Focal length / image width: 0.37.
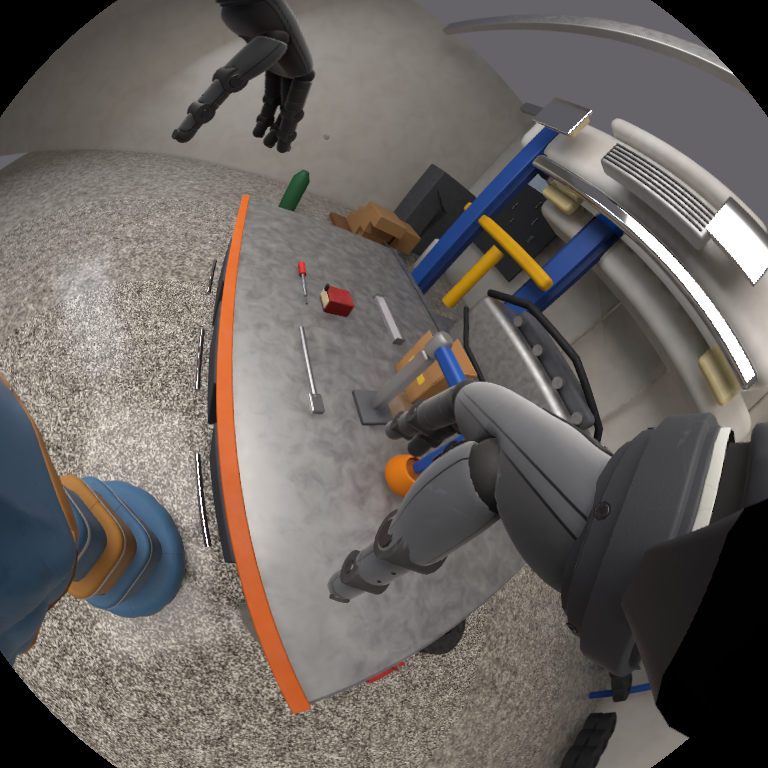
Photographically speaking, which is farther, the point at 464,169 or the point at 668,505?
the point at 464,169

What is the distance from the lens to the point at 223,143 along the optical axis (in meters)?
2.714

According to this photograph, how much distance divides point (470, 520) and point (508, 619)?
8.173ft

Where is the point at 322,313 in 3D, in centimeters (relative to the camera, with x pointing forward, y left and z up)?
(93.4, 21.2, 24.3)

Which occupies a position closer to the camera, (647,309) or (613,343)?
(647,309)

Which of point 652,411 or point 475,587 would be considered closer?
point 475,587

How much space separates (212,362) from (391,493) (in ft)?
2.226

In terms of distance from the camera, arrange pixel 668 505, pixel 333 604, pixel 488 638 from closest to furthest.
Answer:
pixel 668 505 → pixel 333 604 → pixel 488 638

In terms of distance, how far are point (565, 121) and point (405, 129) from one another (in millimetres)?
3117

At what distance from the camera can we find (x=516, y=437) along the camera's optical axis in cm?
7.4

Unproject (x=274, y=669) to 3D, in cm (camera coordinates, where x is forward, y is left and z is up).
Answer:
(28.3, 19.2, -50.0)

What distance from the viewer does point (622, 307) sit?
273.1 centimetres

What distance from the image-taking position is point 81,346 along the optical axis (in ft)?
3.044

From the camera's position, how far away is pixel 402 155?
388.2 cm

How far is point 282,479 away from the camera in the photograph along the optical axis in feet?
1.786

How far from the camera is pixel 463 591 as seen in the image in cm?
60.4

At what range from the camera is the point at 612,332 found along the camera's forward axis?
2.866m

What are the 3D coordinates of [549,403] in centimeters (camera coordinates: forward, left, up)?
(176.7, -117.8, -13.9)

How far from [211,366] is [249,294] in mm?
273

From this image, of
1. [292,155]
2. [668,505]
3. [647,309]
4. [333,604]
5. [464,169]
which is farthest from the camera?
[464,169]

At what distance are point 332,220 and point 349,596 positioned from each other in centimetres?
440.9

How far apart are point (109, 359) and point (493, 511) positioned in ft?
6.043

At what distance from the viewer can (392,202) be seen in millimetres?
4736
